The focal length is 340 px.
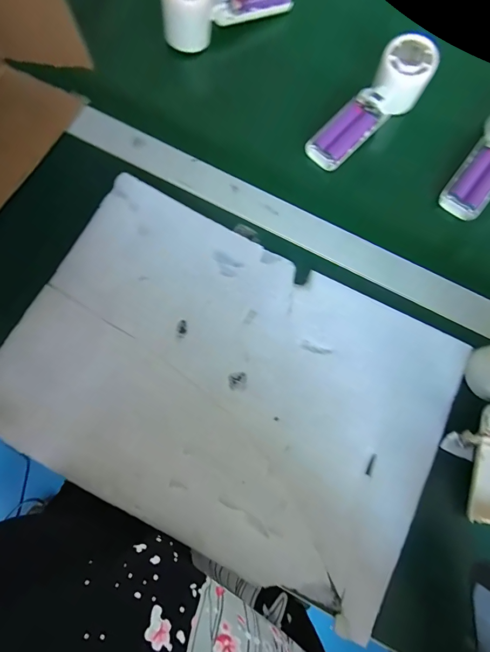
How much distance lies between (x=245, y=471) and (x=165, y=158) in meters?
0.346

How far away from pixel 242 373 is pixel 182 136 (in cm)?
38.5

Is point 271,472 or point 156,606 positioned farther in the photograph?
point 271,472

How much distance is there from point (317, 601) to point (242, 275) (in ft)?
0.981

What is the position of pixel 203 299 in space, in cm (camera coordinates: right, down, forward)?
(-4.2, -2.6, 33.8)

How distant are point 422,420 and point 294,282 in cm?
17.9

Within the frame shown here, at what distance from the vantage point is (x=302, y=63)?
52.0 cm

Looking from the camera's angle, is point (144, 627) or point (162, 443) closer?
point (144, 627)

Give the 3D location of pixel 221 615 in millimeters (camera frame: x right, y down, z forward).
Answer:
(-16, 199, 231)

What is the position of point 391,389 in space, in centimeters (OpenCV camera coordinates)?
(14.0, 6.1, 32.2)

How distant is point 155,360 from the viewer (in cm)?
32.6

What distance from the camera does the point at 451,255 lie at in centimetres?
82.7

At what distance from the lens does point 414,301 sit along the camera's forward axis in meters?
0.354

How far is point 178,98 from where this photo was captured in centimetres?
46.5

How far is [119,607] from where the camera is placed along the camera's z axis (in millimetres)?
215

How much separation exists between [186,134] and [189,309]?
1.052 ft

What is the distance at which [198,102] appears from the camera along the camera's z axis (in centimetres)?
48.4

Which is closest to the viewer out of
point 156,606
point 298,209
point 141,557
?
point 156,606

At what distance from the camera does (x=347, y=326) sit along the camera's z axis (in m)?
0.335

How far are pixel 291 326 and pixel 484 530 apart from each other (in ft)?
0.843

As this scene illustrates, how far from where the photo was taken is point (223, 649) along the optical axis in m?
0.213

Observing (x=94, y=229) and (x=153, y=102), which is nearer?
(x=94, y=229)

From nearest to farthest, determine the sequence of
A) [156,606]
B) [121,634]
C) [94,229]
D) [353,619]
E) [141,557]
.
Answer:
1. [121,634]
2. [156,606]
3. [141,557]
4. [353,619]
5. [94,229]
